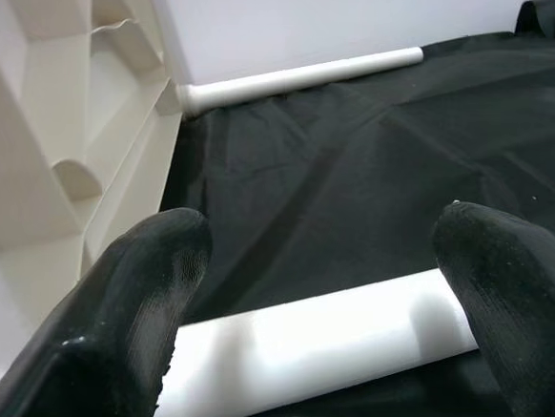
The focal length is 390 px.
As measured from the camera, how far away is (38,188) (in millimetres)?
138

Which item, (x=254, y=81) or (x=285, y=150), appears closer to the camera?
(x=285, y=150)

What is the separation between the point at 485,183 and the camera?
10.01 inches

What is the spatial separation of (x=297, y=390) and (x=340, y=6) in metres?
0.612

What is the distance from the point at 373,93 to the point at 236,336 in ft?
1.390

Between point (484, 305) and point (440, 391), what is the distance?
0.080m

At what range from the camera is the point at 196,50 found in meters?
0.612

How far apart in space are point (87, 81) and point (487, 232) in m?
0.211

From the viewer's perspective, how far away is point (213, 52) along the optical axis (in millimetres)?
615

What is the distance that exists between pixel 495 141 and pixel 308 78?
316 mm

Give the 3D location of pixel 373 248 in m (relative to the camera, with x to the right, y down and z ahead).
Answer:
(0.055, 0.023, 0.222)

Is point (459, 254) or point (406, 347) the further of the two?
point (406, 347)

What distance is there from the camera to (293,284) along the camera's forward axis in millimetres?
211

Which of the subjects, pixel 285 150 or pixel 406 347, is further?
pixel 285 150

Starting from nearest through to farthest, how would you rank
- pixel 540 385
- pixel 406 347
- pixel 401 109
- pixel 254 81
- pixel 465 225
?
pixel 540 385, pixel 465 225, pixel 406 347, pixel 401 109, pixel 254 81

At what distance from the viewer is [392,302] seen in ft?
0.475

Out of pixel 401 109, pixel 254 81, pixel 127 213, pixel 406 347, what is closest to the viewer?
pixel 406 347

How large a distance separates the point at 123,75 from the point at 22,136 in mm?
293

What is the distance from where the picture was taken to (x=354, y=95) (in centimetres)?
49.5

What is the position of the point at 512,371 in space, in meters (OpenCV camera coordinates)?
(0.043, 0.030, 0.070)

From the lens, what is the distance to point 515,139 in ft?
0.984

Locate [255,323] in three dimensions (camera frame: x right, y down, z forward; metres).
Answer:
(-0.008, 0.042, 0.143)

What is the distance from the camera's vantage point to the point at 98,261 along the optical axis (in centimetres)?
6.9
